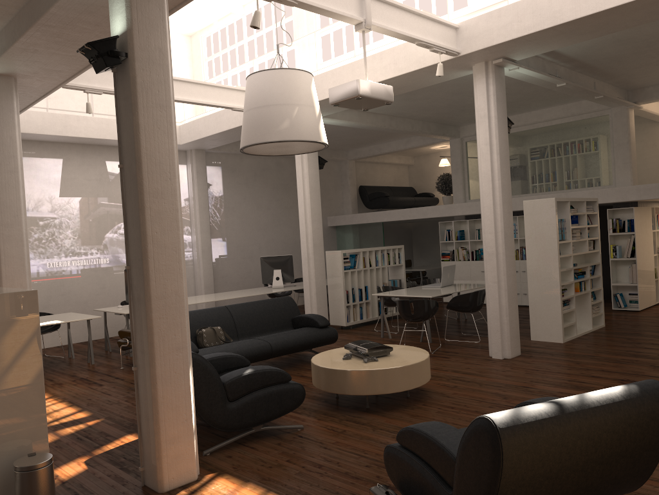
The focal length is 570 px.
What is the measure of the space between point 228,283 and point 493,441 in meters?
14.8

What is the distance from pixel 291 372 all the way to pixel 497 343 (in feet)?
11.5

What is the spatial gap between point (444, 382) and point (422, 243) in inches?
605

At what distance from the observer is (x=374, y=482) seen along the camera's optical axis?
203 inches

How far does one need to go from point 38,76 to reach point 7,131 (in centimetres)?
99

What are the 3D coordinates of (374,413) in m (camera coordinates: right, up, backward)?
(0.57, -2.07, -7.13)

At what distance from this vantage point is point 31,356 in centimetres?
525

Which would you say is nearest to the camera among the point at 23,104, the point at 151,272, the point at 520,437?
the point at 520,437

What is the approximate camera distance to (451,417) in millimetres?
6801

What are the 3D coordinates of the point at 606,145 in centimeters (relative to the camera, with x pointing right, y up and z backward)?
(703, 257, -1449)

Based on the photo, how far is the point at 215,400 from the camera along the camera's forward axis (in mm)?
6031

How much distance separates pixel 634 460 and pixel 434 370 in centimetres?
543

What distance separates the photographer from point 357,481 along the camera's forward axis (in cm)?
518

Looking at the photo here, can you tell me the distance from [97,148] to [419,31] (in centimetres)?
974

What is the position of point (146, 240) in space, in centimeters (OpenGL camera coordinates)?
(-165, 6, -515)

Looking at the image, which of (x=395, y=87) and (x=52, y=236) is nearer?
(x=395, y=87)

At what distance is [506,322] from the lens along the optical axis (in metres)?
9.59

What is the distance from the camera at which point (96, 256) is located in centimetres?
1468

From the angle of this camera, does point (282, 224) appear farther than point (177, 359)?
Yes

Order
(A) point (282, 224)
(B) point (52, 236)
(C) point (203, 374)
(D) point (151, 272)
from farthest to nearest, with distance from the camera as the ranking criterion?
(A) point (282, 224) > (B) point (52, 236) > (C) point (203, 374) > (D) point (151, 272)

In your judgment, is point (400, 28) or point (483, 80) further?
point (483, 80)

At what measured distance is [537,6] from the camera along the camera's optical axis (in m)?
8.14

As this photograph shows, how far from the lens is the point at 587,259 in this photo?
12.1 metres
